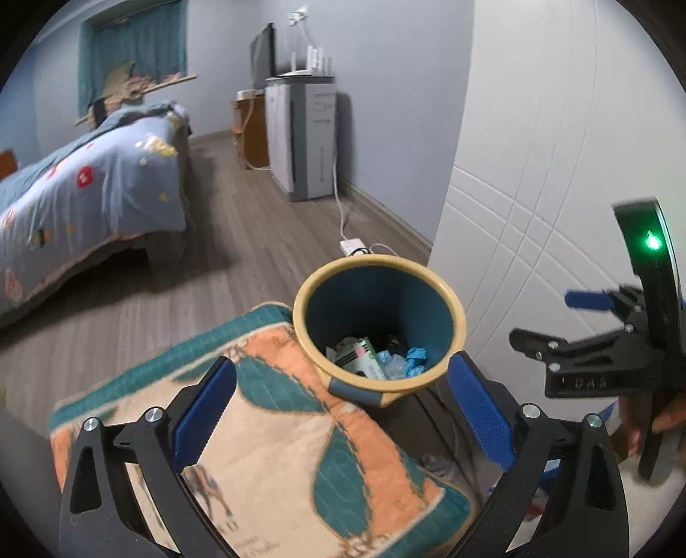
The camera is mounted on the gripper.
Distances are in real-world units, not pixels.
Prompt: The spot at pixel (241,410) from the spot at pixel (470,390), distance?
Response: 28 centimeters

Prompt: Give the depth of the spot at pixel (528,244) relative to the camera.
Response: 37 centimeters

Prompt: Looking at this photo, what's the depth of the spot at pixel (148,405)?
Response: 26 centimeters

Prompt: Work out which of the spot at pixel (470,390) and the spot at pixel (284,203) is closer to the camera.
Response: the spot at pixel (470,390)

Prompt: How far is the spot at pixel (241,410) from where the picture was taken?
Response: 28 centimeters

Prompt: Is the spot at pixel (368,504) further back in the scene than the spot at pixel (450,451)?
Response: no

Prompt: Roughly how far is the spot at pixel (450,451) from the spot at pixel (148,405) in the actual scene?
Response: 55 centimeters

